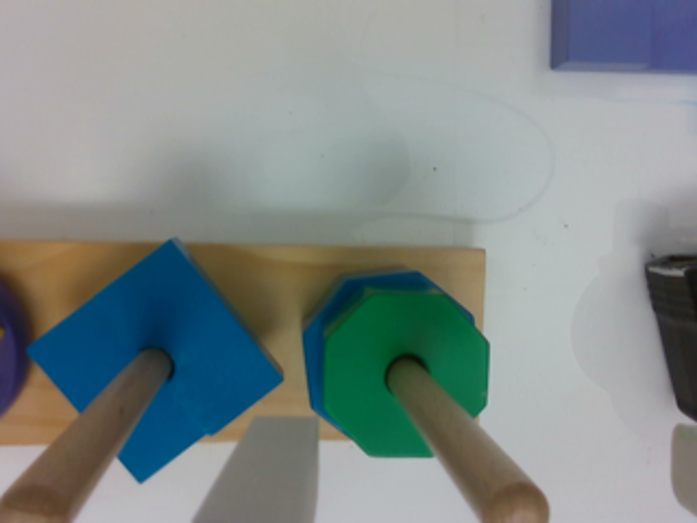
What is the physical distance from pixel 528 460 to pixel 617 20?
0.21 meters

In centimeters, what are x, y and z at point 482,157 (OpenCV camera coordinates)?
(6.2, -4.8, 31.4)

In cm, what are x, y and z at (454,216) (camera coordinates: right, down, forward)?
(4.9, -2.0, 31.5)

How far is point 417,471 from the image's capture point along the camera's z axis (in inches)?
12.64

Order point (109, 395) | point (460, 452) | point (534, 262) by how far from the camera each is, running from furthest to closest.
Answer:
point (534, 262) → point (109, 395) → point (460, 452)

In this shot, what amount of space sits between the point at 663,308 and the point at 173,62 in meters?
0.25

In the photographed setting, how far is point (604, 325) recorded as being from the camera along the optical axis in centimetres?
32.5

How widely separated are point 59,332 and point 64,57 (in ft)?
0.41

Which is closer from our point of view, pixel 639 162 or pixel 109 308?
pixel 109 308

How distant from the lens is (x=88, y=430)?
16.4 cm

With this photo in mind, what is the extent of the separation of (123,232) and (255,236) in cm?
5.9

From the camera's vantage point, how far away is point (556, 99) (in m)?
0.32

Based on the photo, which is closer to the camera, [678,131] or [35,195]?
[35,195]

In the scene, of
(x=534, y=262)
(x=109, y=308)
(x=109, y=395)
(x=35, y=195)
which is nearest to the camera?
(x=109, y=395)

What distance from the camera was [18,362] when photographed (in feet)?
0.89

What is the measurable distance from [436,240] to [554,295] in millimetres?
63

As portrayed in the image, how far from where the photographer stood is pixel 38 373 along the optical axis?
0.28 metres

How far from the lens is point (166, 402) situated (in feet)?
0.83

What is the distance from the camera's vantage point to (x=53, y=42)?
0.29m

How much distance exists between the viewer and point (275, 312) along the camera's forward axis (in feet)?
0.96

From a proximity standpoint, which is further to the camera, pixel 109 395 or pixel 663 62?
pixel 663 62

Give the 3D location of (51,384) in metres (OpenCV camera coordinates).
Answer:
(-0.126, 0.053, 0.284)

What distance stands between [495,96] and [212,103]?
130 mm
